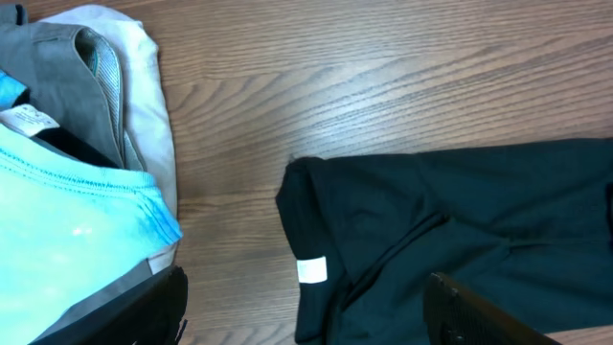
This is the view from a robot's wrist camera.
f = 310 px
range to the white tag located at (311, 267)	34.1 cm
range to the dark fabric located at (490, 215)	34.2 cm
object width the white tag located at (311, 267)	3.1 cm
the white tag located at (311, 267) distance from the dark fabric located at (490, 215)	20.6 cm
